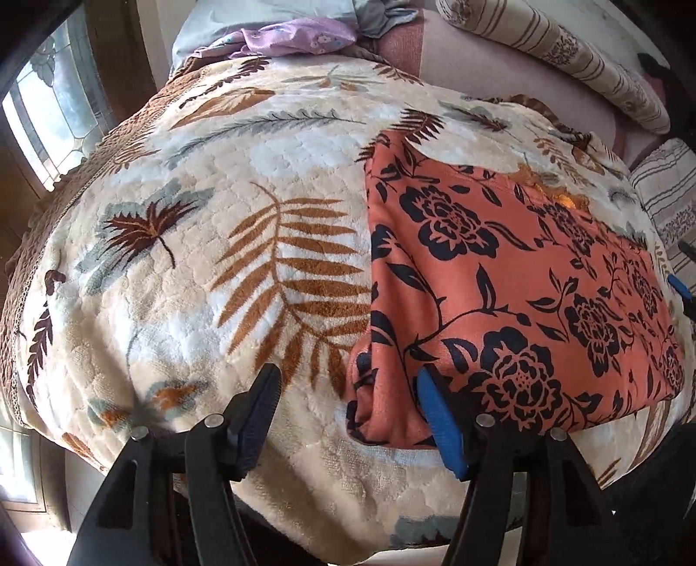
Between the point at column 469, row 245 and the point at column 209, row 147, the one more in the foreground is the point at column 469, row 245.
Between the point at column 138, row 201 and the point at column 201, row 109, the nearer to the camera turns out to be the point at column 138, row 201.
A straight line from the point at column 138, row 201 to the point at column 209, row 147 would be 10.5 centimetres long.
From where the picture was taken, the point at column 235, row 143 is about 25.0 centimetres away.
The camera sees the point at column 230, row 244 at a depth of 18.1 centimetres.
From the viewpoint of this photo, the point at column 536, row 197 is 22.4 centimetres away.
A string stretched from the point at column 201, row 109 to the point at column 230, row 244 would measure 33.4 centimetres.
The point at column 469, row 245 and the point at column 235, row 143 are 26.9 centimetres apart.
